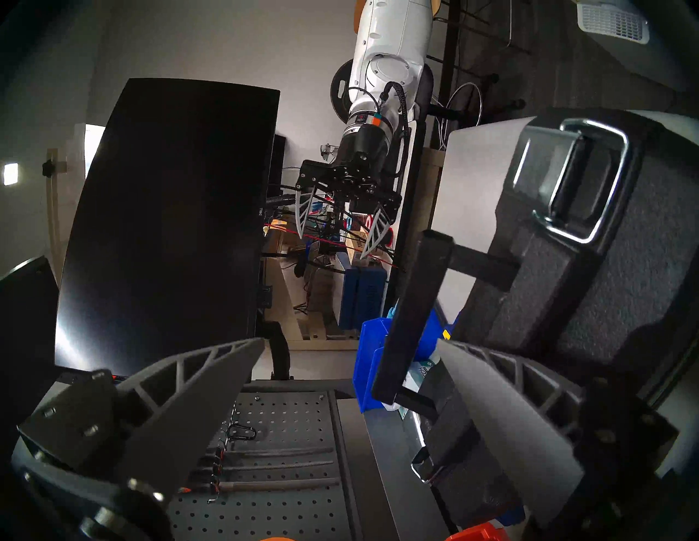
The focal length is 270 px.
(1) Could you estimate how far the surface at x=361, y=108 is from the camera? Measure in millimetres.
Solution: 378mm
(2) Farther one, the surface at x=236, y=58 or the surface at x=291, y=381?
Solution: the surface at x=236, y=58
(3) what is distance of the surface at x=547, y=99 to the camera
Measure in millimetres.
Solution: 1111mm
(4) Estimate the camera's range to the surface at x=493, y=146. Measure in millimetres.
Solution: 423mm
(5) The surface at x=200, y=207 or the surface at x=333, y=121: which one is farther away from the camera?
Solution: the surface at x=333, y=121
